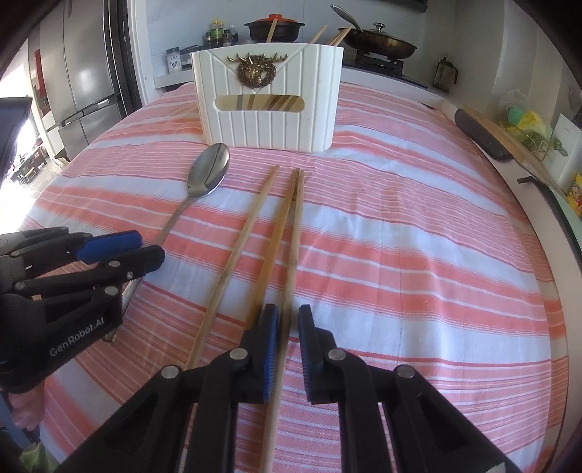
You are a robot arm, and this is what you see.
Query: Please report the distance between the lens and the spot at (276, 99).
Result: Approximately 187 millimeters.
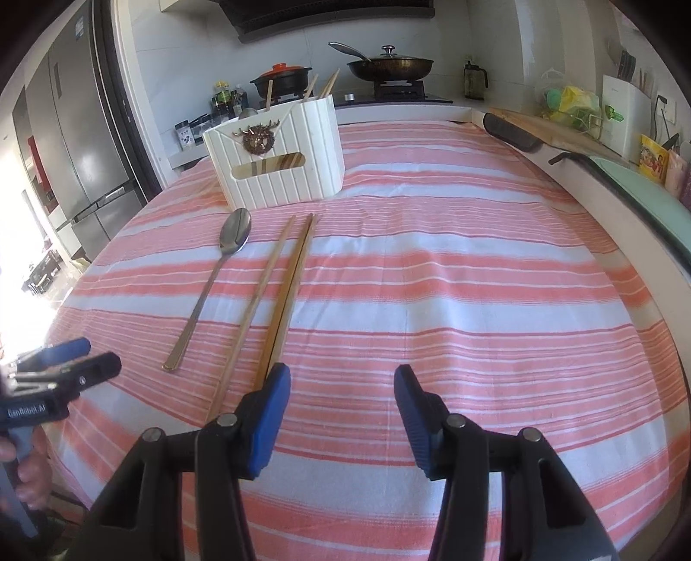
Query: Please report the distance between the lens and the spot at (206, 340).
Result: Approximately 186 millimeters.
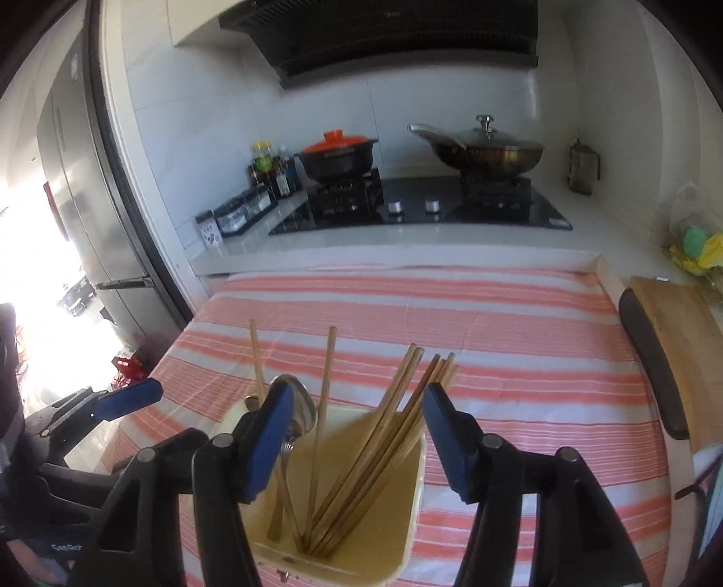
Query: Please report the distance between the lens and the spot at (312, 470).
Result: Approximately 202 millimeters.
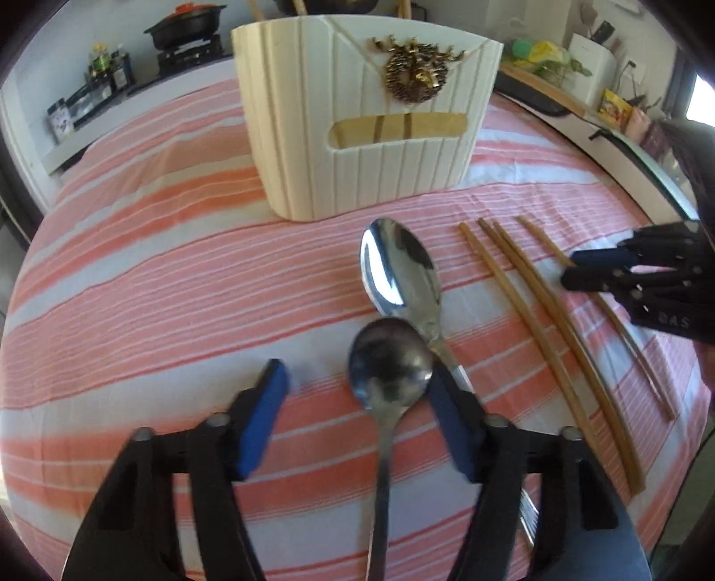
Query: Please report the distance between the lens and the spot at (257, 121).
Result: Approximately 122 millimeters.
